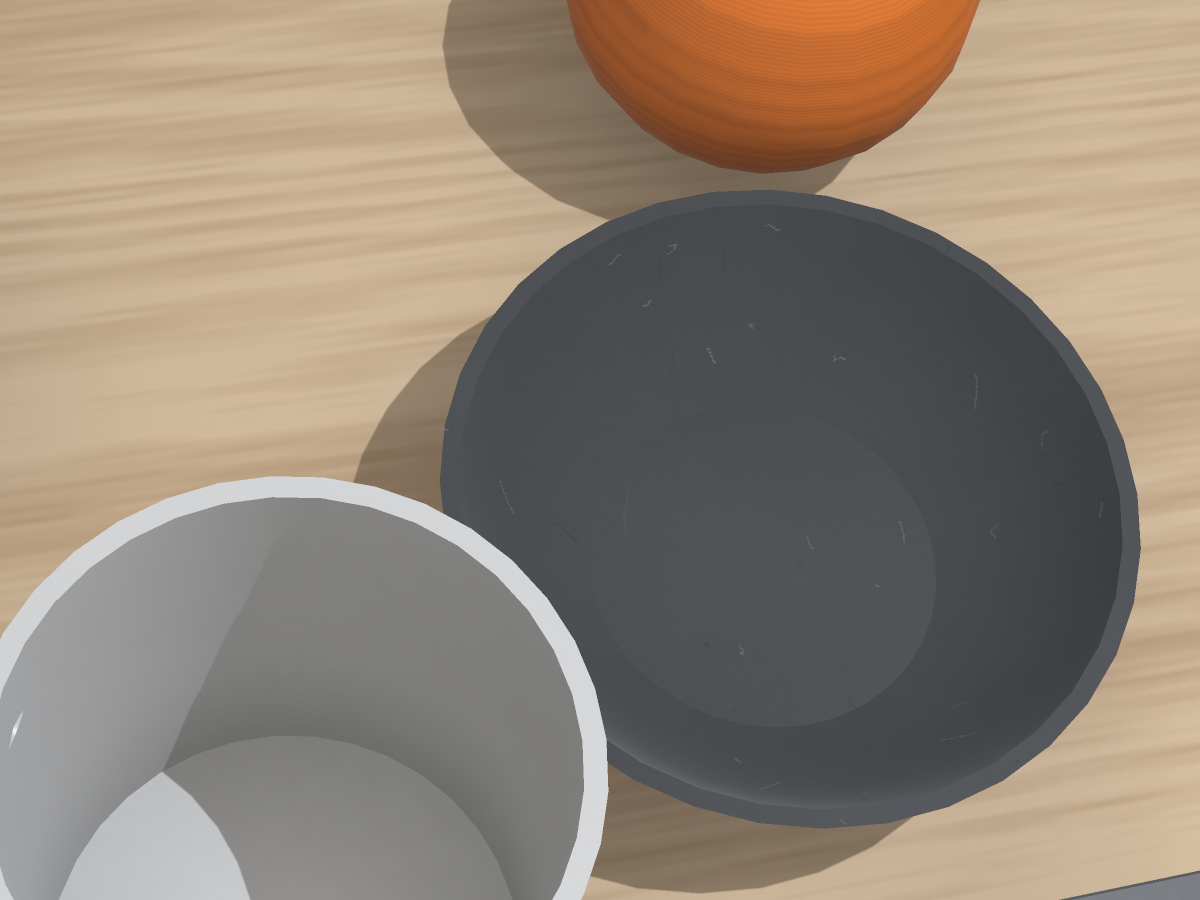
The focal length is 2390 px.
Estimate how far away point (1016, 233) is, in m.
0.449
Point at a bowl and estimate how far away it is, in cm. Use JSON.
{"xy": [802, 503], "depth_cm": 41.3}
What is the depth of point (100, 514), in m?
0.400
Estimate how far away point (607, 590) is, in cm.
40.1
